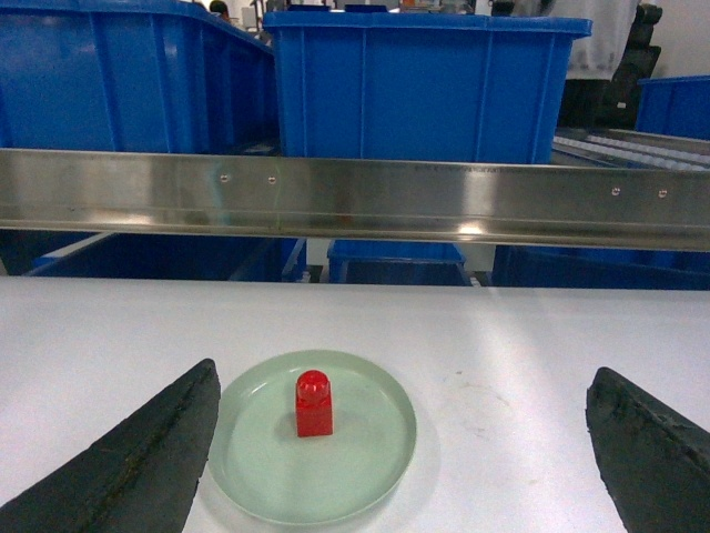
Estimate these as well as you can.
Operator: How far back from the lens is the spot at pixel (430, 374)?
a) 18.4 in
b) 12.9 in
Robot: a) 18.4 in
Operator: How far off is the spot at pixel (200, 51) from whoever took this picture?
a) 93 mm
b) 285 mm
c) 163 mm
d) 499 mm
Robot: d) 499 mm
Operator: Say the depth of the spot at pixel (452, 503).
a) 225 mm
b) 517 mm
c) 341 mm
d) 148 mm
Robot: c) 341 mm
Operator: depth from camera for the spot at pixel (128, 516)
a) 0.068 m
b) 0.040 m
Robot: a) 0.068 m
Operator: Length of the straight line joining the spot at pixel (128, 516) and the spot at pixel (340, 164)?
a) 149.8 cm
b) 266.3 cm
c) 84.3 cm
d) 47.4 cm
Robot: d) 47.4 cm
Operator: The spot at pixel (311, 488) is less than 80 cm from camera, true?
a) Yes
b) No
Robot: a) Yes
